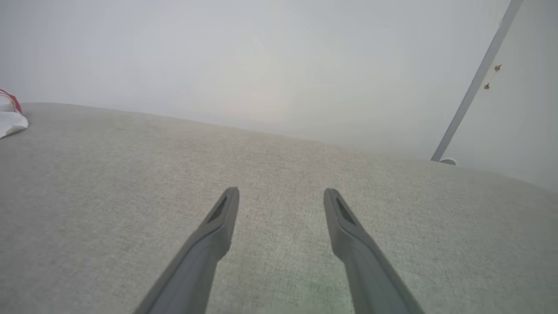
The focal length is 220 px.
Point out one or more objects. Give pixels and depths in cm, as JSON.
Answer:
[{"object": "pale wall", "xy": [279, 65], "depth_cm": 44.4}]

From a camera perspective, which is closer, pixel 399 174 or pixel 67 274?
pixel 67 274

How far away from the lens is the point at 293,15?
39.1 centimetres

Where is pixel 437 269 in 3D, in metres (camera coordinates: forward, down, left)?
(0.157, 0.085, -0.119)

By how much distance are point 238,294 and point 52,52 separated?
78.8cm

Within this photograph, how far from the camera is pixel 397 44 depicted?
38.2 cm

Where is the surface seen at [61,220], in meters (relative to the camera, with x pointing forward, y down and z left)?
(0.171, 0.053, 0.178)

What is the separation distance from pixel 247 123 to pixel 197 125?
190 millimetres

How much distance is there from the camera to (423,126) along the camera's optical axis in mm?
449

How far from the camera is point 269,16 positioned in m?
0.400

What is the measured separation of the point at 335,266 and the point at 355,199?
79 mm

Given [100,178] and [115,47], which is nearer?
[100,178]

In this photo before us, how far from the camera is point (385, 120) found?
458 millimetres

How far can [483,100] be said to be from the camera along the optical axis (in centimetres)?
42.9

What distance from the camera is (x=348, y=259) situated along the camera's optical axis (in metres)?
0.078

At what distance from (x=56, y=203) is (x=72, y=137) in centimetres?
15.1

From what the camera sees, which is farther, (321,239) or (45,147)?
(45,147)

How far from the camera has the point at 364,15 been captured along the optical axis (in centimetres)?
36.9
